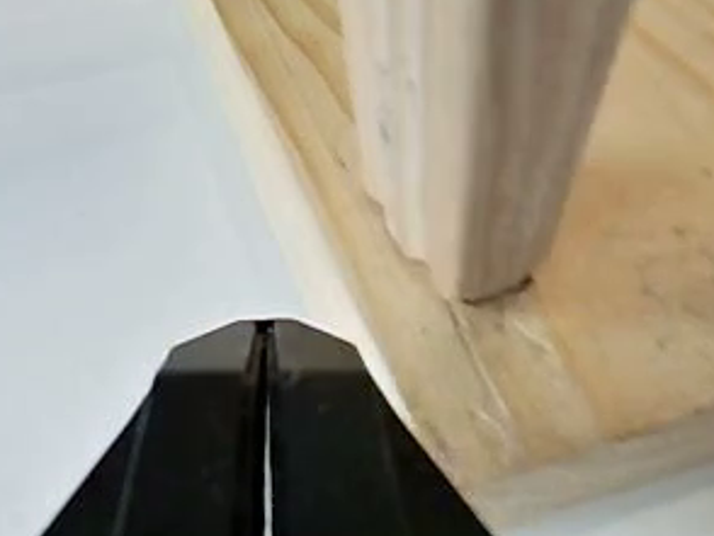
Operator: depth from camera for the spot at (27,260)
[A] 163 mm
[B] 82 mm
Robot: A
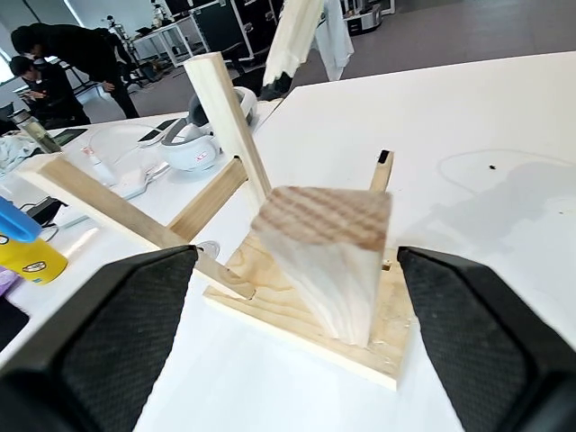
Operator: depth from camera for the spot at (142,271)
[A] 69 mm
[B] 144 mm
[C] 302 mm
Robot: A
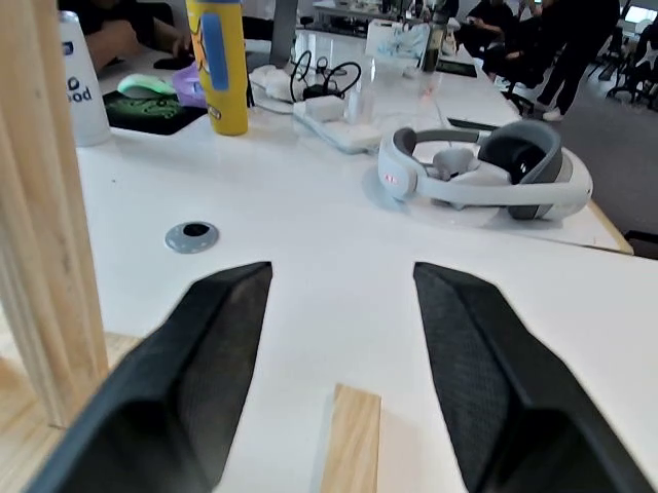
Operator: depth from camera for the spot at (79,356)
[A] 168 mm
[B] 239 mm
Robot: A
